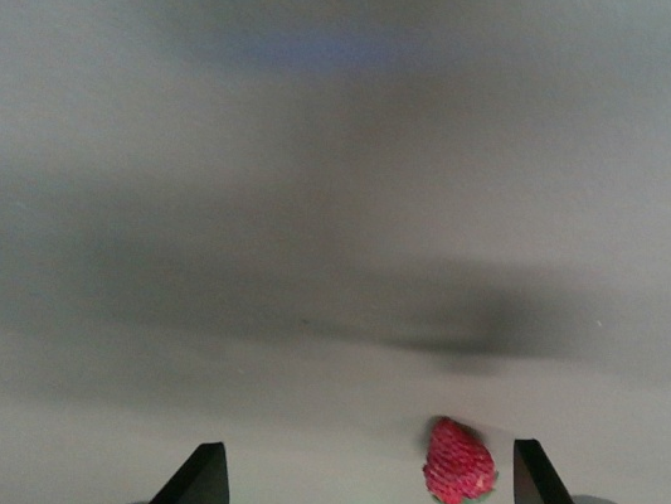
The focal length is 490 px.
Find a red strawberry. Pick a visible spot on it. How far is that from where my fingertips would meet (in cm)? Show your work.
Where the fingertips would meet: at (371, 449), depth ≈ 16.4 cm
Red strawberry: at (460, 468), depth ≈ 20.3 cm
Forward = object depth - fingertip depth = 20.3 - 16.4 = 3.9 cm
Right of the fingertips ≈ 3.4 cm
Down from the fingertips ≈ 2.2 cm
Total distance = √(forward² + right² + down²) = √(3.9² + 3.4² + 2.2²) = 5.6 cm
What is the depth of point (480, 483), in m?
0.204
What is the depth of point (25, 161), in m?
0.163
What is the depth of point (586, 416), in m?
0.208
